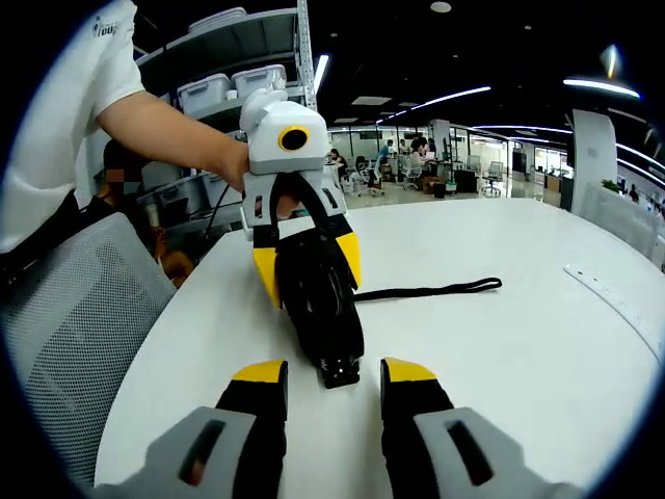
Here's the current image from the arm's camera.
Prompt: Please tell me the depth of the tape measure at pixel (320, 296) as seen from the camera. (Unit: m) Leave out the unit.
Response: 0.145

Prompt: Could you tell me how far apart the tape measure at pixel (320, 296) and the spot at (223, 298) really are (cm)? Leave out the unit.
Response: 16.6

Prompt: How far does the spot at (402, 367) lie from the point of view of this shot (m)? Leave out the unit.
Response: 0.092

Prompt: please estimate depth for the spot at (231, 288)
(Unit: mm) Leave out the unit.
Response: 267

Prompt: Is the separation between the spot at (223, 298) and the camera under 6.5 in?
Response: No

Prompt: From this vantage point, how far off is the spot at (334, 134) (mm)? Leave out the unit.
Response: 5137

